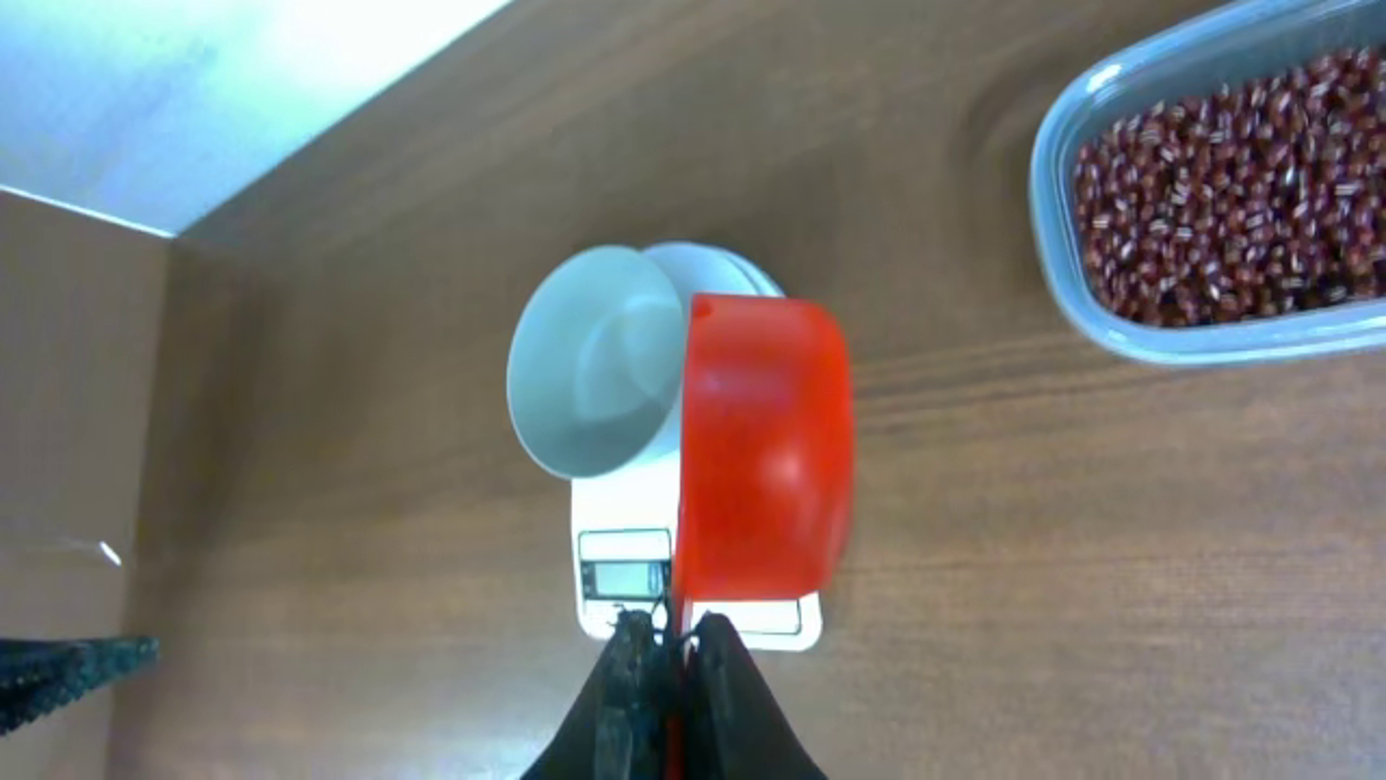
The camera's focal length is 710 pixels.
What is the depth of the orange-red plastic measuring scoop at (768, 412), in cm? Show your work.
Real size ≈ 4.3 cm
Edges: (759, 599), (774, 300)
Apparent size = √((774 − 759)² + (599 − 300)²) = 299 px
Distance = focal length × real size ÷ apparent size = 710 × 4.3 ÷ 299 = 10.2 cm
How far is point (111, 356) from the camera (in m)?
0.869
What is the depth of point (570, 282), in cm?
38.2
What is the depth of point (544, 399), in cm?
39.4
